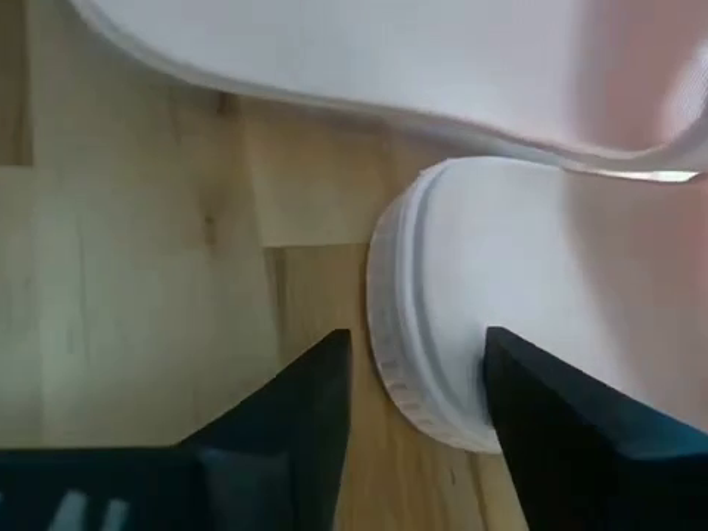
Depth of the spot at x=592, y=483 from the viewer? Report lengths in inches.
2.4
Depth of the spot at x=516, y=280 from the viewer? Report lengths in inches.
4.8
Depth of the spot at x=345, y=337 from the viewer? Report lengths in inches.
3.9
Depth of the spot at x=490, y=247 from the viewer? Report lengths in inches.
4.8
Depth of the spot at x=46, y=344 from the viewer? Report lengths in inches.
3.4
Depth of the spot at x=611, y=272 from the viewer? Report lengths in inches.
5.5
